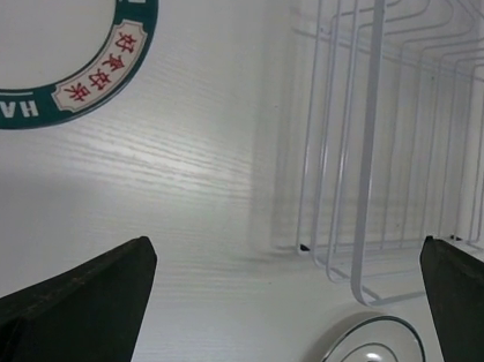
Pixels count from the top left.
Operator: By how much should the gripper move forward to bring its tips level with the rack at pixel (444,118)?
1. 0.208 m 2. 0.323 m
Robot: 2
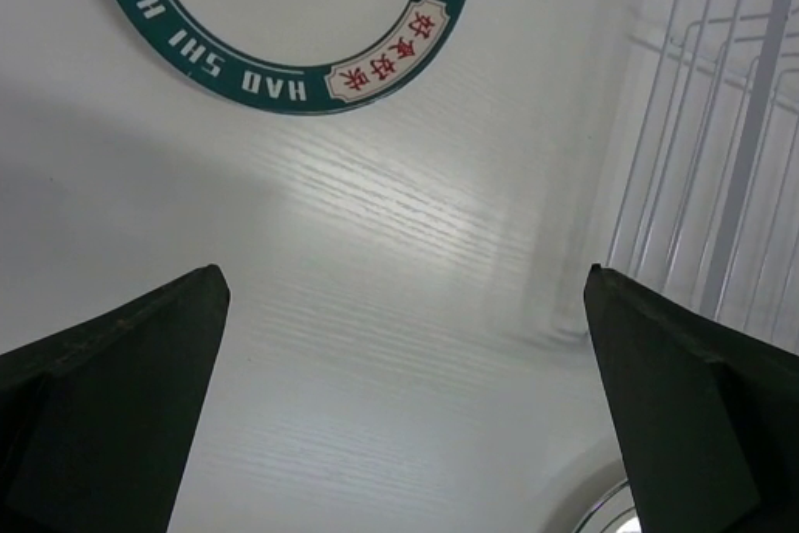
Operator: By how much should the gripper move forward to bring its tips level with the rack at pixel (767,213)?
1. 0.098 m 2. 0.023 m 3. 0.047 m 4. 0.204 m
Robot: 4
